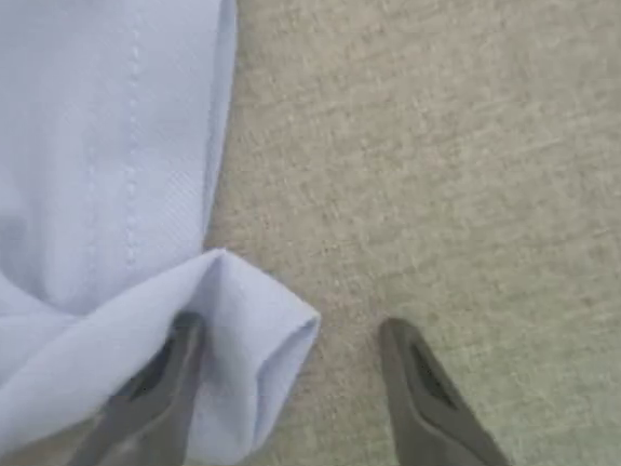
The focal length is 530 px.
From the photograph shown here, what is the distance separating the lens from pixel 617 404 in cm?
10.0

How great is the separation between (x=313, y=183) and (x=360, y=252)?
0.056 ft

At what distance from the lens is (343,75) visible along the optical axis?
11.3cm

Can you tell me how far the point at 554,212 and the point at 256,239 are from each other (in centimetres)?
5.8

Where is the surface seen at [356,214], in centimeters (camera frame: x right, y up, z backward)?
(0.9, 0.4, -11.0)

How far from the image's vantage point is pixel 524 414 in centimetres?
10.2

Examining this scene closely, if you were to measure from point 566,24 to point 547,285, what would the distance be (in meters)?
0.051

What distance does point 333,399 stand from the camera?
0.348 feet

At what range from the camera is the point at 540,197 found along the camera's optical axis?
0.351ft

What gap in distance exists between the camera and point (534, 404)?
10.2 cm

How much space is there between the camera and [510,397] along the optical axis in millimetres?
103

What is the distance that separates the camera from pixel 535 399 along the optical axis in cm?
10.2

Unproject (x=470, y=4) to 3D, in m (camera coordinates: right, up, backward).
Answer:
(0.032, 0.045, -0.112)

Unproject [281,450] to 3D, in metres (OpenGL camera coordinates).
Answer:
(-0.006, -0.045, -0.106)

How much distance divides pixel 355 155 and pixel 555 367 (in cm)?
5.6

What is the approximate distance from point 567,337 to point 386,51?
0.218ft

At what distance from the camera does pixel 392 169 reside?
0.110 m
